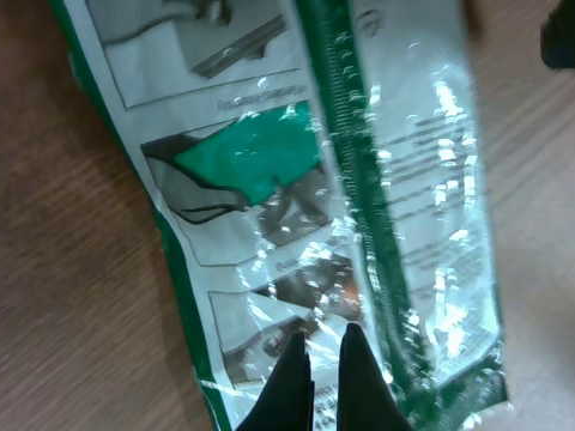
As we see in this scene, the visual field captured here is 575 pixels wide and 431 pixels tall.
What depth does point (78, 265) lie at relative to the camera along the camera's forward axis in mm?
118

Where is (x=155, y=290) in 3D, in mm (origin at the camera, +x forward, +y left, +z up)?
(126, 42, -24)

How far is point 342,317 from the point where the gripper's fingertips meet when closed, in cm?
4.3

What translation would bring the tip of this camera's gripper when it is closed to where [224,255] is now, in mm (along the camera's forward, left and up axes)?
(24, 25, 22)

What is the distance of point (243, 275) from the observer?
12.1 centimetres

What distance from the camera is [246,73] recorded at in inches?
4.29

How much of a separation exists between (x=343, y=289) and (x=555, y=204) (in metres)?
0.14

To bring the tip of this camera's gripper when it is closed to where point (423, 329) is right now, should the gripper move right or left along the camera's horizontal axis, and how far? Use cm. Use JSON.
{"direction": "right", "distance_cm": 4.8}

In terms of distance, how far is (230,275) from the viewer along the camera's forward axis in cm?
12.0

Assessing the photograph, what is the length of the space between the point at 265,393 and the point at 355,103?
3.65 inches

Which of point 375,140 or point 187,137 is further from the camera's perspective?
point 375,140

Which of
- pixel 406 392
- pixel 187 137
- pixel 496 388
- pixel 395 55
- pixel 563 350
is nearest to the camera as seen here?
pixel 187 137

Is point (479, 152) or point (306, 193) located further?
point (479, 152)

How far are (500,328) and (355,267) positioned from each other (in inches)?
3.68

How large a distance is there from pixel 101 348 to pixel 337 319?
2.98 inches

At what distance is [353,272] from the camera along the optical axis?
13.4cm

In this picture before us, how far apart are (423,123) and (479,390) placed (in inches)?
5.04

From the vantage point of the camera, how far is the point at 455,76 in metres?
0.14

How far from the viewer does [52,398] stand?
120 millimetres

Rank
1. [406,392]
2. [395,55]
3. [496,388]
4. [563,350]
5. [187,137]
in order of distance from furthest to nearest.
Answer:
[563,350] > [496,388] > [406,392] > [395,55] > [187,137]

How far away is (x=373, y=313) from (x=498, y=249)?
0.09 m

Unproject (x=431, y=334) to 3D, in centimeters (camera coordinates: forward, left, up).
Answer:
(15.4, -5.9, -4.8)

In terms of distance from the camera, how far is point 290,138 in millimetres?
117

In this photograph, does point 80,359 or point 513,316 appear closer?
point 80,359

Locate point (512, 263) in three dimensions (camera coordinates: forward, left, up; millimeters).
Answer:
(188, -114, -25)

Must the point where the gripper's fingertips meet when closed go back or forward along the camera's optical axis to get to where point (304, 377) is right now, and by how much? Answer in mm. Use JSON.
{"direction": "back", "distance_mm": 23}

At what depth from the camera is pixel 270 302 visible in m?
0.12
